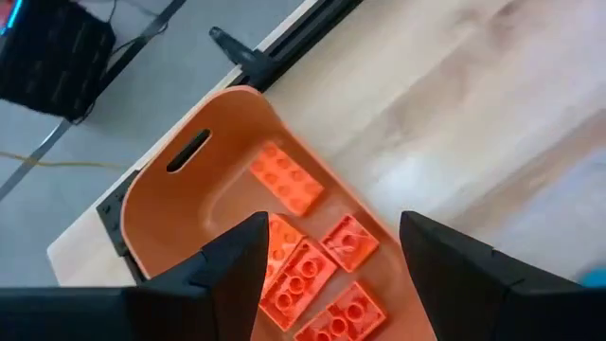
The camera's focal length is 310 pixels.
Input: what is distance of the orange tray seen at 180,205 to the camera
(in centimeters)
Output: 26.7 cm
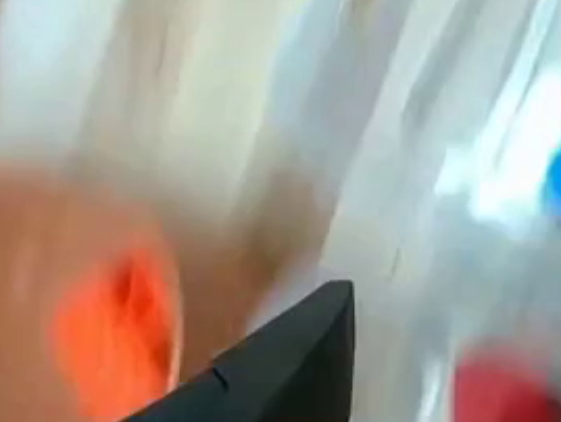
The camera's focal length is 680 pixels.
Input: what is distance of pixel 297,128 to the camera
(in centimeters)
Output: 27.1 cm
